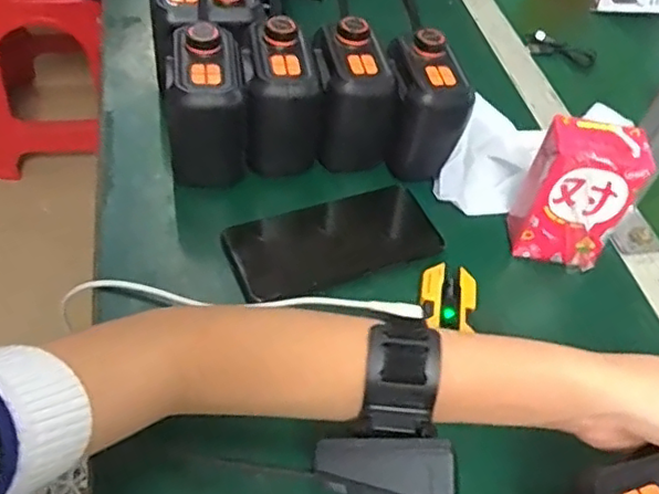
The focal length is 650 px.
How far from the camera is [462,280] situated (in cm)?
45.1

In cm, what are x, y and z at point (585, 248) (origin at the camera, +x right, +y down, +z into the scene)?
(19.2, 0.1, 48.3)

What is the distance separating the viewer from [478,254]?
0.545 meters

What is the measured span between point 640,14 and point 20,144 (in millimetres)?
1327

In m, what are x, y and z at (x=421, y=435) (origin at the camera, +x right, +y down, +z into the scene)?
(0.045, 0.091, 0.313)

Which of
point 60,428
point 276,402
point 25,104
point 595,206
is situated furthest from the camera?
point 25,104

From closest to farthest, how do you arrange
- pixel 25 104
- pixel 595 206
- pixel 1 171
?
pixel 595 206 → pixel 1 171 → pixel 25 104

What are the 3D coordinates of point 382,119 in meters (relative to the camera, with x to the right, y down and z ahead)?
(0.041, -0.099, 0.505)

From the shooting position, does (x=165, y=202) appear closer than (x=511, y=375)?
No

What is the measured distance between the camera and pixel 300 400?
1.069 ft

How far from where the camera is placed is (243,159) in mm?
504

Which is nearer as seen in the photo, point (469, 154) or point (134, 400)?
point (134, 400)

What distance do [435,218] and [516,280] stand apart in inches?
3.34

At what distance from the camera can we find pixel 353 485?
1.009 feet

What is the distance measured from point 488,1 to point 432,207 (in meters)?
0.361

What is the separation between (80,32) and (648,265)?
4.134 feet

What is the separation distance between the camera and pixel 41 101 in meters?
1.850

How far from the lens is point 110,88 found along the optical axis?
59.2 centimetres

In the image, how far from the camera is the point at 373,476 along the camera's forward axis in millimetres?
305

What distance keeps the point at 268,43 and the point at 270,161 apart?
0.292ft

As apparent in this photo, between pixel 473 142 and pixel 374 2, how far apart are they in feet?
1.873

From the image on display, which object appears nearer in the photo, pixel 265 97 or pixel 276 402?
pixel 276 402

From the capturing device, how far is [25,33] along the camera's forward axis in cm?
169.0
